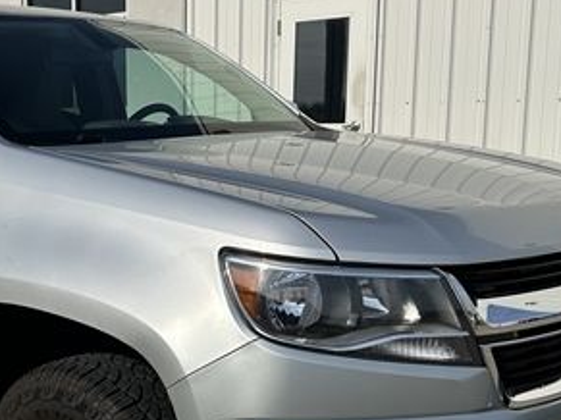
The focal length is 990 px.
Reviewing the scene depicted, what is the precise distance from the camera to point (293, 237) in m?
2.18

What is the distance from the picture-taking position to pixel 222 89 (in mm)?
4039

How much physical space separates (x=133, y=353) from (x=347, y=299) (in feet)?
1.95

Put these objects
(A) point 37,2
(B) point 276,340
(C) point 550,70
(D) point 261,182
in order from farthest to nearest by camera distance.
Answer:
(A) point 37,2
(C) point 550,70
(D) point 261,182
(B) point 276,340

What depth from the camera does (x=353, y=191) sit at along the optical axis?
253 centimetres

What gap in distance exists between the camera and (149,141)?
317cm

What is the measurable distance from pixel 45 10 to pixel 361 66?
5.32 m

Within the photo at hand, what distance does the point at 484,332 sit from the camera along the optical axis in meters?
2.28

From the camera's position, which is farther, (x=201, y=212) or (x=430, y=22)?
(x=430, y=22)

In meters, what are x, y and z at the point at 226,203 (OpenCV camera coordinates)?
(-0.13, -0.02, 2.30)

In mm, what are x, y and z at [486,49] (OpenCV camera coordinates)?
(1615, -1266, 8261)

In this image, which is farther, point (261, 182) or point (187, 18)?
point (187, 18)

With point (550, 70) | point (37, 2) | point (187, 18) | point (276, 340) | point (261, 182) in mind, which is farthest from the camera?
point (37, 2)

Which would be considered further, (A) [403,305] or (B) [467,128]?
(B) [467,128]

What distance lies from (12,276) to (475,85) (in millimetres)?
6295

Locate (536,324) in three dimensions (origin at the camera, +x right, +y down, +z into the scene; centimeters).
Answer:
(59, 27, 239)

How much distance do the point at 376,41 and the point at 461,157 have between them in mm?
5659

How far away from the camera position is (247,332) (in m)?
2.16

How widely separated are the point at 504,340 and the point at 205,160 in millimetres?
970

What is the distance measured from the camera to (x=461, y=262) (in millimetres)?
2264

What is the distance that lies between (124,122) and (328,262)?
54.6 inches

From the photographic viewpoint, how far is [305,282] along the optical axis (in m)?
2.18

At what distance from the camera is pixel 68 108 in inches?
128
